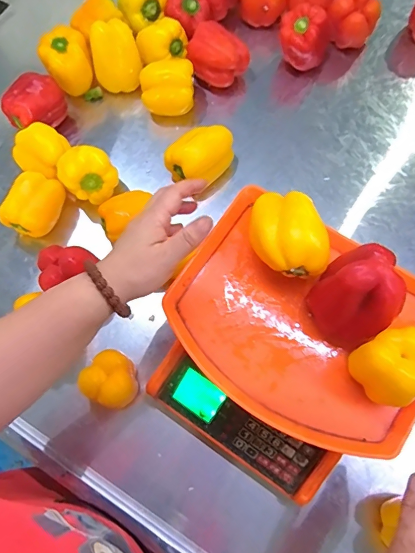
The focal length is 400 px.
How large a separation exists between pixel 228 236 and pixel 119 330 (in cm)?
21.3

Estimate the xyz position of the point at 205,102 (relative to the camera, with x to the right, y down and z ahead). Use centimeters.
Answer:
(-0.5, -31.2, 72.7)

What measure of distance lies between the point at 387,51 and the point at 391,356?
60.7 cm

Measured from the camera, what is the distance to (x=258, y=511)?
63.6 cm

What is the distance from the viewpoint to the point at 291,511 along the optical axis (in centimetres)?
63.9

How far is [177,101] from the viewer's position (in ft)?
2.101

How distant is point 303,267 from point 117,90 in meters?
0.504

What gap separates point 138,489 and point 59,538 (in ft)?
1.531

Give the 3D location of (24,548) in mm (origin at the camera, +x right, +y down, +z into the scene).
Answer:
(-106, 158, 220)

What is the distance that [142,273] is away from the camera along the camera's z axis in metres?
0.353

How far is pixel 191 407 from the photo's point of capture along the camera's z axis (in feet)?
1.576

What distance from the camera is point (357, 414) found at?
1.338 ft

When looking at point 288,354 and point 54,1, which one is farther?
point 54,1

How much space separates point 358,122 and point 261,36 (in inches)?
10.40

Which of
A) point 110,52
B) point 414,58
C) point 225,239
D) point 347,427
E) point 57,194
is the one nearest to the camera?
point 347,427

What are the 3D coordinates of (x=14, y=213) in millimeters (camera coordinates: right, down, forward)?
(-275, -89, 565)

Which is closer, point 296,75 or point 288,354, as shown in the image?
point 288,354

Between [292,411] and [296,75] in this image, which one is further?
[296,75]

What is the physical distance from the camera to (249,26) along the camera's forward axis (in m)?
0.730

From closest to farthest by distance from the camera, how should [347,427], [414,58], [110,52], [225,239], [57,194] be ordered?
[347,427] → [225,239] → [57,194] → [110,52] → [414,58]

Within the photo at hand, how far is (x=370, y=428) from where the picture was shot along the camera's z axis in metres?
0.403

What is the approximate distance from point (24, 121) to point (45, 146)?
0.079 meters

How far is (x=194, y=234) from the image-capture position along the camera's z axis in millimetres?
357
